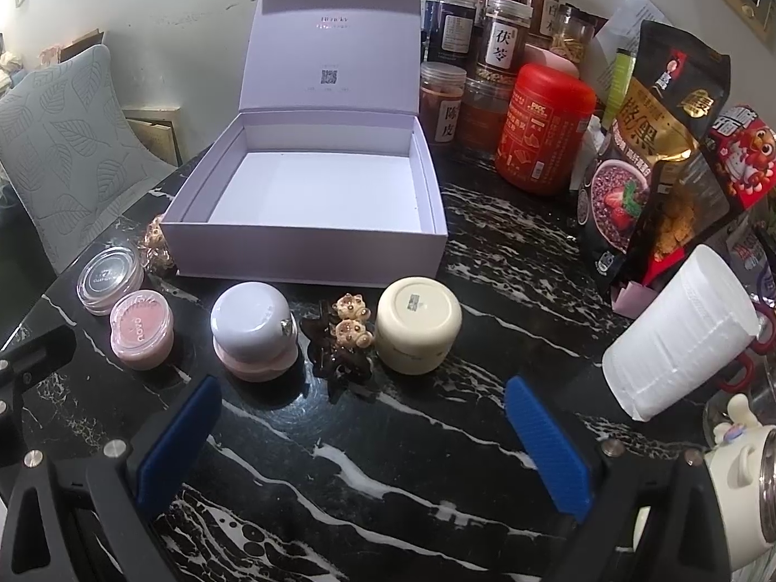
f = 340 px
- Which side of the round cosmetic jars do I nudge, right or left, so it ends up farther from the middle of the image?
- Right.
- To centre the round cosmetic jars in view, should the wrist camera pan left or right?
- Left.
